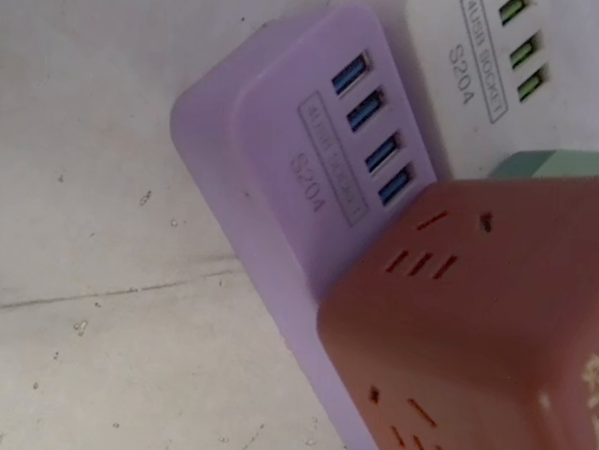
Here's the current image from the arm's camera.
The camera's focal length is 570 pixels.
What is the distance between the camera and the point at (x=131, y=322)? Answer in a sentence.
In camera coordinates, the point at (x=131, y=322) has a depth of 6.1 in.

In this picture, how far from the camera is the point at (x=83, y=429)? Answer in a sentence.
The camera sees the point at (x=83, y=429) at a depth of 5.9 in.

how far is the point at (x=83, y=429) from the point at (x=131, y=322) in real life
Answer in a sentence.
A straight line from the point at (x=131, y=322) to the point at (x=83, y=429) would be 1.3 in long.

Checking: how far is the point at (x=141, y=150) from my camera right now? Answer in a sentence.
Seen from the camera, the point at (x=141, y=150) lies at a depth of 6.0 in.

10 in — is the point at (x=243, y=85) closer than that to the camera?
yes

